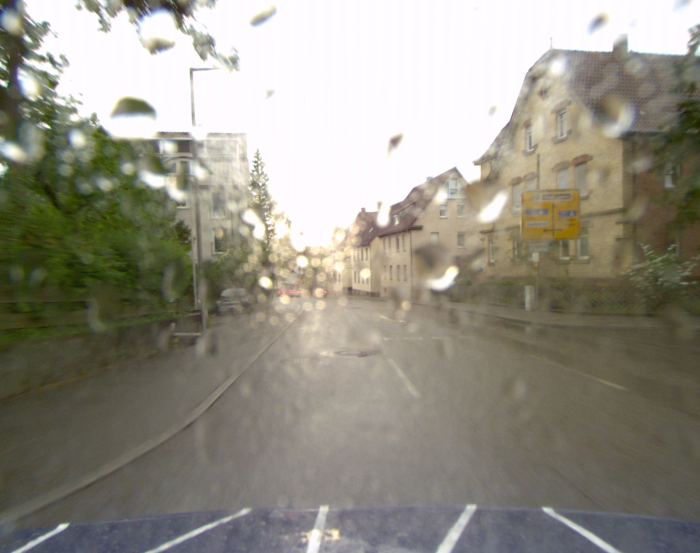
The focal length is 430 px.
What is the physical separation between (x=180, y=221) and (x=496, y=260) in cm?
2215

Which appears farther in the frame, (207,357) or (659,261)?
(659,261)

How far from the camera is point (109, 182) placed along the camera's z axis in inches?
423

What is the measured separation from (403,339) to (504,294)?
509 inches

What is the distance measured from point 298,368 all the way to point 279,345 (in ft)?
11.6

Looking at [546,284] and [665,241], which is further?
[546,284]

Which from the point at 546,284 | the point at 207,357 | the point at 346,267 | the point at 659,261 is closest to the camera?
the point at 207,357

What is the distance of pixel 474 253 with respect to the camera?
4312cm

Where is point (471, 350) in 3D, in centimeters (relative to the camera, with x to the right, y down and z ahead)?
(275, 170, 1010)

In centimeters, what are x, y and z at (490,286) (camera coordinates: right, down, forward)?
(785, 57, 2517)

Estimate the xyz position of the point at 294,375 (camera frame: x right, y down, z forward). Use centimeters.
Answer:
(-105, 181, 787)

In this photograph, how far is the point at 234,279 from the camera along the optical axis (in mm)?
28469

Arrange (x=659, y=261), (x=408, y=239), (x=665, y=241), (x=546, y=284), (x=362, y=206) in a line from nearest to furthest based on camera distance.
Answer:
(x=659, y=261)
(x=665, y=241)
(x=546, y=284)
(x=408, y=239)
(x=362, y=206)

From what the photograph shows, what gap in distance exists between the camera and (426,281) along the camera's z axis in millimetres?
42333

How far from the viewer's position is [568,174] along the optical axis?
73.8 feet

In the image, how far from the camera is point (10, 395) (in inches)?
212

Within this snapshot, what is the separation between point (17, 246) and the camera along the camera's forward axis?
20.4 ft

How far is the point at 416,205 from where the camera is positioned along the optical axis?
147 ft

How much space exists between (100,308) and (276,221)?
27218 mm

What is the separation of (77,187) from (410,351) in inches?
341

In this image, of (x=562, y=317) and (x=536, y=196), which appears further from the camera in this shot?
(x=536, y=196)

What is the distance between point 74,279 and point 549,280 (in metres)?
22.5

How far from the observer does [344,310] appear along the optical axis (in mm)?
25233
